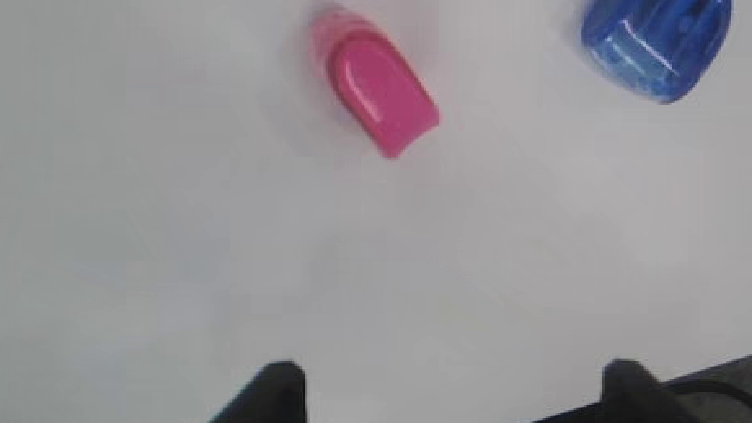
- I need the pink pencil sharpener at column 371, row 75 at the blue pencil sharpener at column 654, row 30. Do I move it left or right in the picture?
- Right
- Hey, quick question: would the pink pencil sharpener at column 371, row 75 be narrow enough for the gripper if the fingers open to 4 cm? Write 1 for yes and 0 for no.
- 1
